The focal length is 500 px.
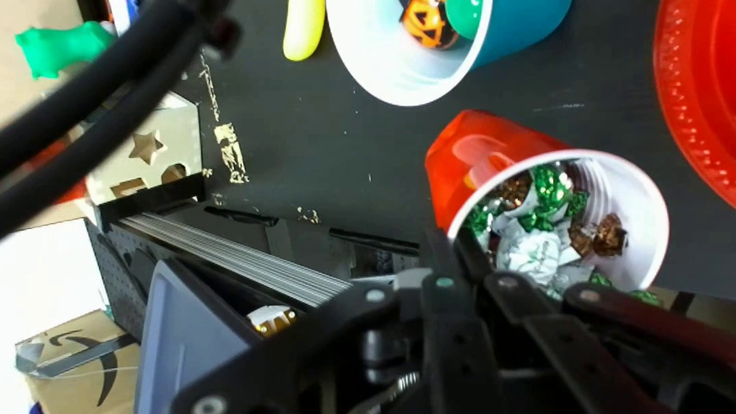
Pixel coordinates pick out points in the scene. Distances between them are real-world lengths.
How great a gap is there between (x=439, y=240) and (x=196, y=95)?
1.889 ft

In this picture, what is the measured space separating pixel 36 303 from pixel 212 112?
741 mm

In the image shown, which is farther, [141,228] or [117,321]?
[117,321]

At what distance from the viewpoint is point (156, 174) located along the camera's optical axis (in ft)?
2.21

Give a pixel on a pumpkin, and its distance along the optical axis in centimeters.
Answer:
[427, 22], 26.3 centimeters

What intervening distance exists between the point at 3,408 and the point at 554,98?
1278 mm

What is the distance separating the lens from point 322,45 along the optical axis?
0.45m

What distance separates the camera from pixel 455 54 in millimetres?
274

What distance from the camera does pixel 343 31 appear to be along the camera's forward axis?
0.27m

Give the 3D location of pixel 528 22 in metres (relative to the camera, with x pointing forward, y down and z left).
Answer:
(0.253, -0.093, -0.081)

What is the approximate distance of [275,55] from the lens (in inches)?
19.94

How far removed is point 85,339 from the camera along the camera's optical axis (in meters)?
1.03

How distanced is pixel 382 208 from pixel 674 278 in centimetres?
24.1

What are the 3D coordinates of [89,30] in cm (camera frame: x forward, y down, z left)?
(70.2, -25.2, 39.8)

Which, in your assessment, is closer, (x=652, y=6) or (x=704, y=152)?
(x=704, y=152)

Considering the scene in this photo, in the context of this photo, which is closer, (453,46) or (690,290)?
(453,46)

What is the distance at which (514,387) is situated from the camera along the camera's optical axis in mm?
94

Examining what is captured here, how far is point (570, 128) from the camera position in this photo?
0.32 metres
